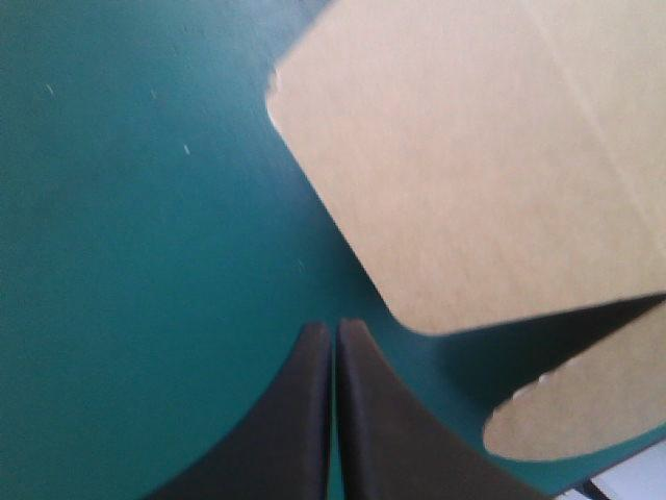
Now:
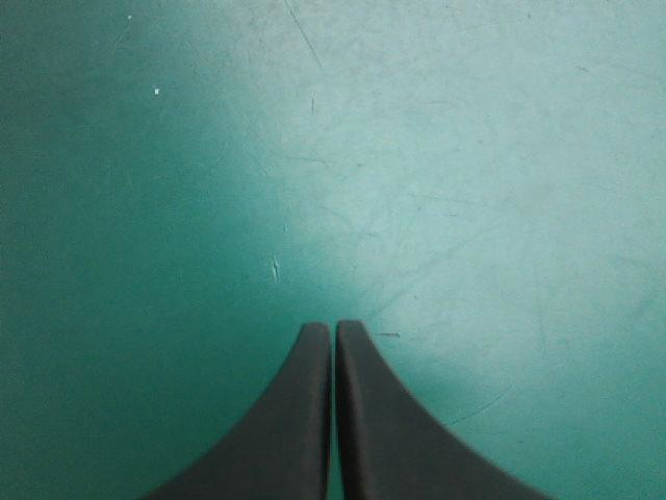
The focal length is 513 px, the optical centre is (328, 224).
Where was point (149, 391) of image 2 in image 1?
[222, 372]
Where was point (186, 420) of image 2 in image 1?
[253, 388]
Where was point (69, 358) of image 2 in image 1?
[161, 358]
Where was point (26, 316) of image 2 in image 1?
[124, 333]
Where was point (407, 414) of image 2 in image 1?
on the gripper
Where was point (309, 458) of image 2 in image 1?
on the gripper
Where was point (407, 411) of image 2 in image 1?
on the gripper
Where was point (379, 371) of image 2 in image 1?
on the gripper
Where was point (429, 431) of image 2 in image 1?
on the gripper
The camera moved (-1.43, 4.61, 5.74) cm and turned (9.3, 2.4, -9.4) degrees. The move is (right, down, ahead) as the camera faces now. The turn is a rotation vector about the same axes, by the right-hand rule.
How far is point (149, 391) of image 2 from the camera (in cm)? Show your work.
Match in image 1: (222, 372)
Lens distortion: small
With the camera's turn undone = (222, 372) rotated by (-9.3, -2.4, 9.4) degrees = (161, 446)
Disparity in y = 446 - 391 = 55 px
Pixels from centre = 446 - 224 = 222 px
Depth = (focal length * move down - pixels from centre * move ahead) / disparity = (513 * 4.61 - 222 * 5.74) / 55 = (2364.93 - 1274.28) / 55 = 1090.65 / 55 = 19.8 cm
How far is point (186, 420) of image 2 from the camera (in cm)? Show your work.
Match in image 1: (253, 388)
Lens distortion: small
With the camera's turn undone = (253, 388) rotated by (-9.3, -2.4, 9.4) degrees = (190, 469)
Disparity in y = 469 - 420 = 49 px
Pixels from centre = 469 - 224 = 245 px
Depth = (focal length * move down - pixels from centre * move ahead) / disparity = (513 * 4.61 - 245 * 5.74) / 49 = (2364.93 - 1406.3) / 49 = 958.63 / 49 = 19.6 cm
